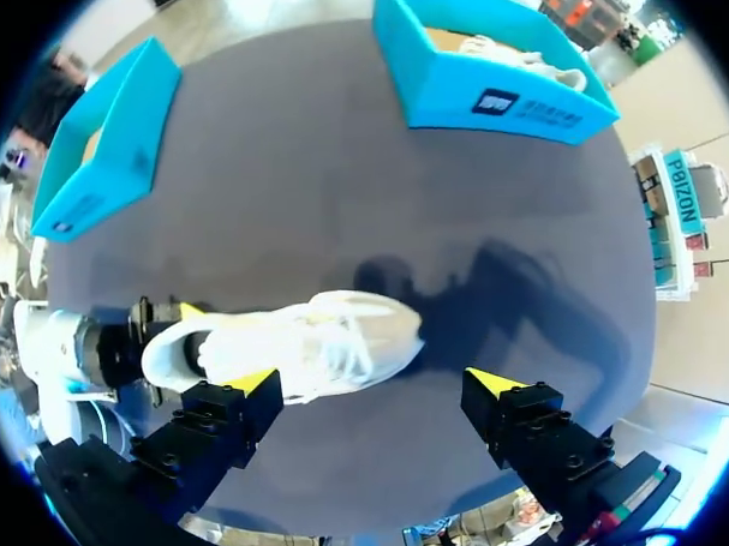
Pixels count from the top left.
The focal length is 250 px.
### Let me know the depth of the whole sneaker at (292, 347). I need it in meters. Number only.
0.193

### Quick one: depth of pixel (382, 239) in meters? Number only.
0.293

### Please give distance of the whole sneaker at (292, 347) from pixel (296, 207). I need it in meters. Number only.
0.172

### 0.6 m — is pixel (440, 463) closer than that to the camera?
Yes.

### is pixel (579, 204) more distant from the lens than pixel (388, 316)
Yes.

### depth from camera for pixel (488, 397)
I need it in meters. Number only.
0.076

